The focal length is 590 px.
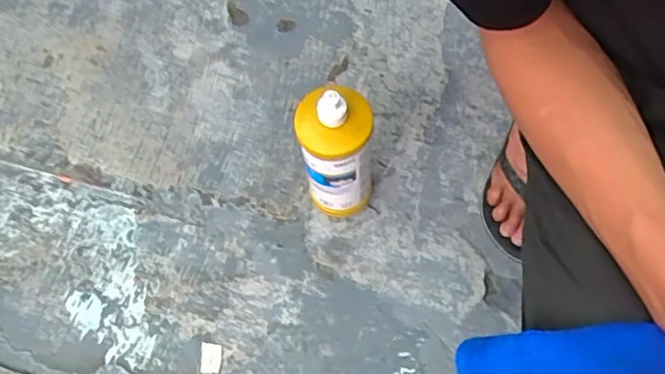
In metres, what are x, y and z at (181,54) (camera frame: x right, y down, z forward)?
(-0.229, -0.201, 0.897)

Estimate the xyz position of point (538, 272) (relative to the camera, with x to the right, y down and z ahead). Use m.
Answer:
(0.170, 0.071, 0.489)

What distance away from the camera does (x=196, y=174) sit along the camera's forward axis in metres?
0.827

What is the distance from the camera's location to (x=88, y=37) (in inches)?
35.73

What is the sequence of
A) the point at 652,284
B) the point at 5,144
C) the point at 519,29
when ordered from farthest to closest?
the point at 5,144 > the point at 519,29 > the point at 652,284

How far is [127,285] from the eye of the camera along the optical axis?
762 mm

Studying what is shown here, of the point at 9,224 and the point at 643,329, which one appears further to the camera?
the point at 9,224

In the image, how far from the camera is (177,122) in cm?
85.7

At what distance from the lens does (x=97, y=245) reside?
0.797m

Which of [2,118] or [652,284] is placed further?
[2,118]

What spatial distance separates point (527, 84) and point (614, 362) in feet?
0.682

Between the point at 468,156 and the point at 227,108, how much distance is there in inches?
13.97

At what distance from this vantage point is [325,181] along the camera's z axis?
68.8cm

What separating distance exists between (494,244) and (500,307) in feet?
0.271

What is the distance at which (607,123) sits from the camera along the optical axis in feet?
1.404

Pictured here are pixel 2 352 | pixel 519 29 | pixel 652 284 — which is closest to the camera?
pixel 652 284

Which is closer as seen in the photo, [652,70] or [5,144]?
[652,70]

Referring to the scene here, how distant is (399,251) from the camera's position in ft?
2.550

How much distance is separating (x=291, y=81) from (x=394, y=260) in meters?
0.307

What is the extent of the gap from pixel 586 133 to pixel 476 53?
47.7 centimetres

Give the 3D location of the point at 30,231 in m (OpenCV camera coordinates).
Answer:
(-0.414, 0.061, 0.810)

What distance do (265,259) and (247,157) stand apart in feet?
0.493

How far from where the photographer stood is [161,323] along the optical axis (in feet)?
2.436
